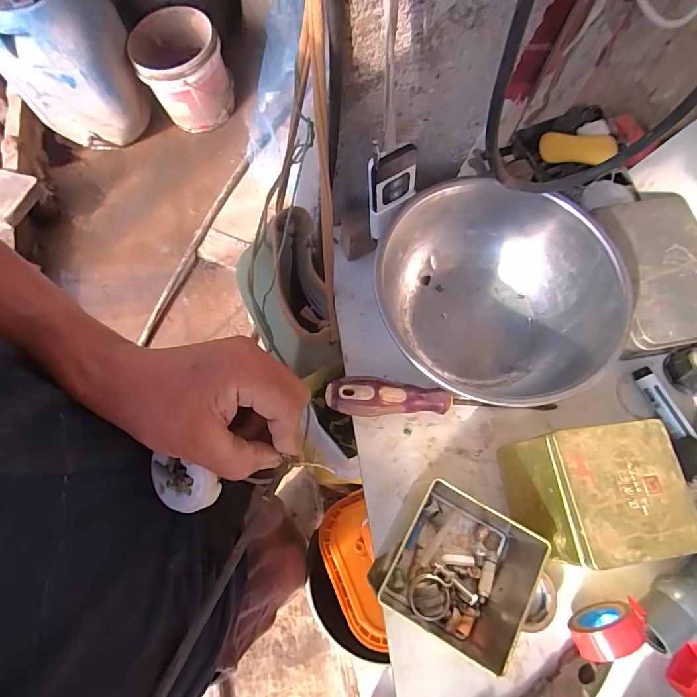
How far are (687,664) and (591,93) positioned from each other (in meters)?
0.56

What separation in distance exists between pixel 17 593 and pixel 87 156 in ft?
6.58

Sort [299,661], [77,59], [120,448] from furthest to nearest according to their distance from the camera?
[77,59], [299,661], [120,448]

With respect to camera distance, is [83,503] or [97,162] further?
[97,162]

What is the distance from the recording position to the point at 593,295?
36.8 centimetres

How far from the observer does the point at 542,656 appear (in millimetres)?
319

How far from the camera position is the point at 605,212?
0.41 meters

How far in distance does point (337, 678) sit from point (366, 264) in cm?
118.3

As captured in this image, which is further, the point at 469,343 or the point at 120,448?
the point at 469,343

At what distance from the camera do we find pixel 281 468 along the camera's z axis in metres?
0.28

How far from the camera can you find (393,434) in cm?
37.1

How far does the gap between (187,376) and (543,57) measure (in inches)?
17.29

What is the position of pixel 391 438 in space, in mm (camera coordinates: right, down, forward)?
(37, 78, 371)

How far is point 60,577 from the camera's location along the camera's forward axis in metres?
0.22

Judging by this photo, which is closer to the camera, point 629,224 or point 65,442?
point 65,442

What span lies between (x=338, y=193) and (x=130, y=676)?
15.18 inches

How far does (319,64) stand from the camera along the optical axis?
10.62 inches

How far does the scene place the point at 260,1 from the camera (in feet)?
5.50

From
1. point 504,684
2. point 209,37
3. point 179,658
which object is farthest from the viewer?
point 209,37

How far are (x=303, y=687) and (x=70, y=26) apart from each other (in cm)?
204.5

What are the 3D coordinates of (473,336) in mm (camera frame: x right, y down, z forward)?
(120, -11, 411)

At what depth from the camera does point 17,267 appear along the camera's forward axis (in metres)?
0.29

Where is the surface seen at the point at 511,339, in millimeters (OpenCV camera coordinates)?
(155, -9, 407)
